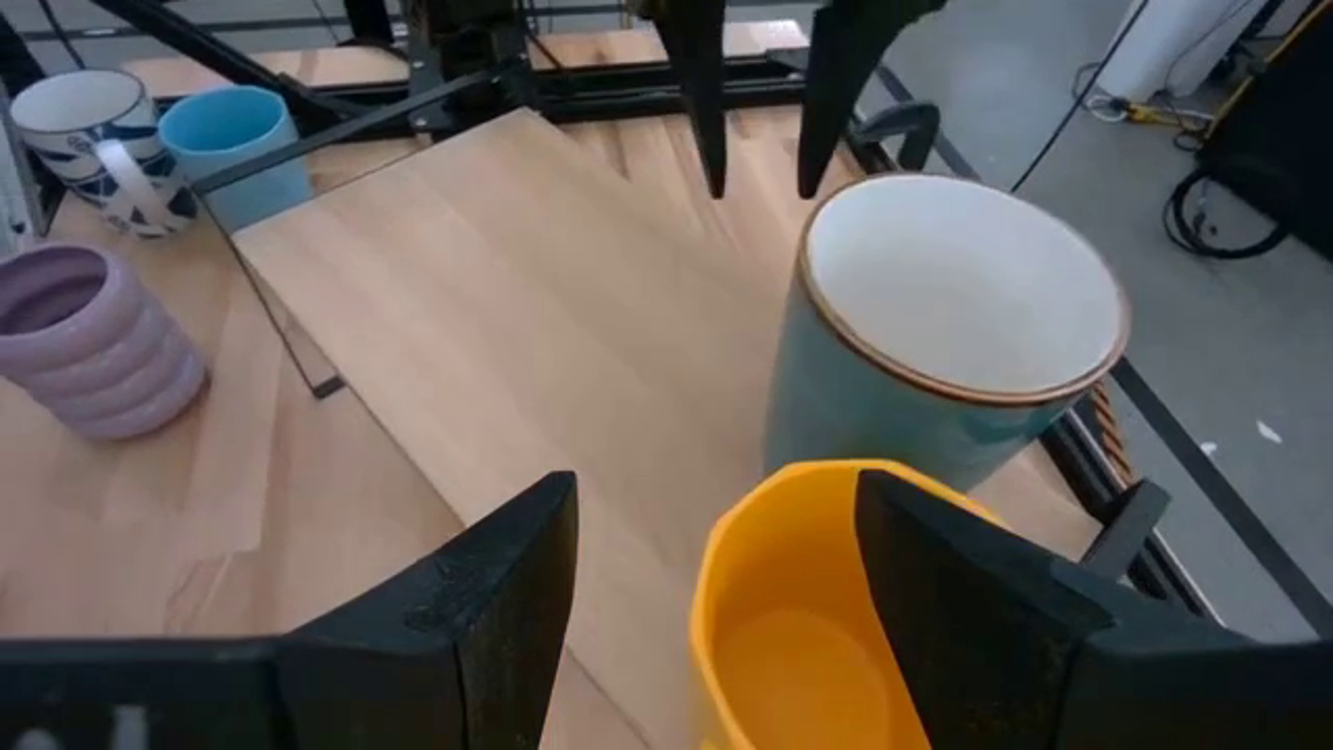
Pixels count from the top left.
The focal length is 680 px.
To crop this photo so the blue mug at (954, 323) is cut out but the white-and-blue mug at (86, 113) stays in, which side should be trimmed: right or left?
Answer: right
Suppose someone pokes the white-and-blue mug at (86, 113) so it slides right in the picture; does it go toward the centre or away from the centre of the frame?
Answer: toward the centre
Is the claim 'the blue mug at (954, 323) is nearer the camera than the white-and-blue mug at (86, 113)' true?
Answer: yes
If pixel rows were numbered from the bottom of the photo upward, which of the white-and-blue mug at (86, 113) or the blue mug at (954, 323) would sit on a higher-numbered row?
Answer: the white-and-blue mug
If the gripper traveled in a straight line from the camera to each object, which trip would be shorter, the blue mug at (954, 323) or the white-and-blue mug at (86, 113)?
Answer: the blue mug
